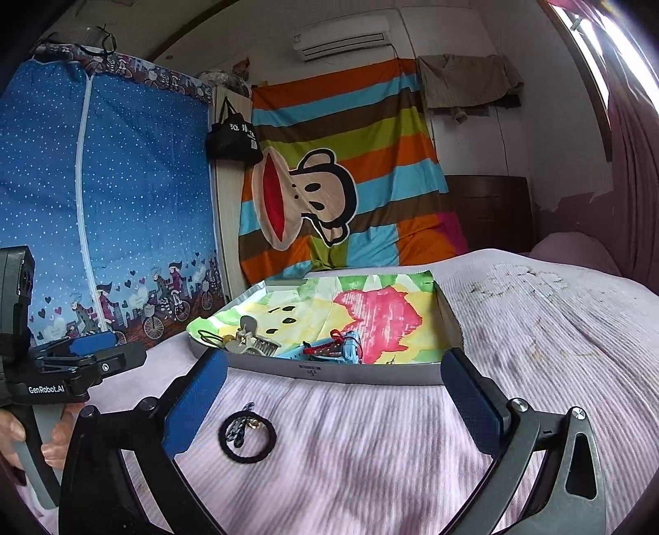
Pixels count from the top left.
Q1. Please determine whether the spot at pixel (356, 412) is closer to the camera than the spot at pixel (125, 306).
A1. Yes

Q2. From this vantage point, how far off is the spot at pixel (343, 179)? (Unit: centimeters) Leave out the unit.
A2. 153

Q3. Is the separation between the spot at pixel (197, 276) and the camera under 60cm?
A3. No

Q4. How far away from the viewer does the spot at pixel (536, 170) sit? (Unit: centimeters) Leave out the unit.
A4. 114

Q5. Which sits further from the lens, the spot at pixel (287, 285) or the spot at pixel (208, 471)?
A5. spot at pixel (287, 285)

